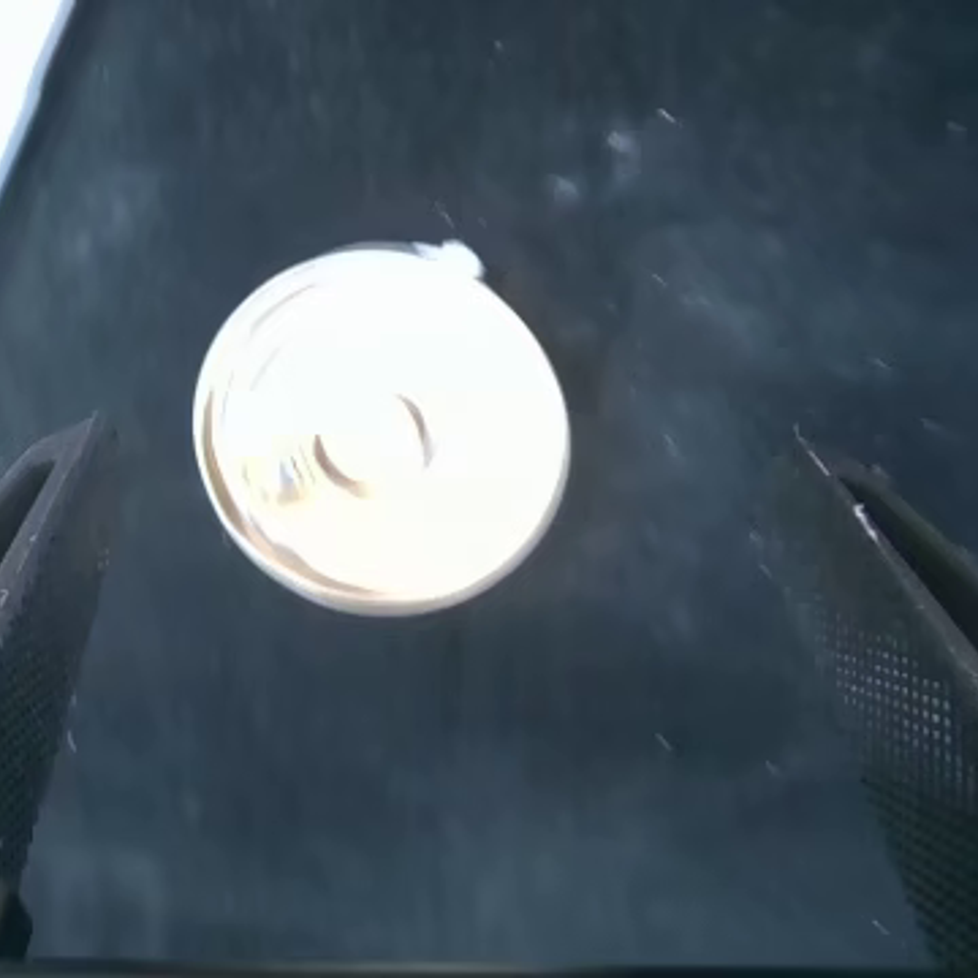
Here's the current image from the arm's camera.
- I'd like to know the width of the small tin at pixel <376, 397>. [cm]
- ~6.6 centimeters
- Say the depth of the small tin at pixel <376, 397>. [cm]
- ~15.4 centimeters
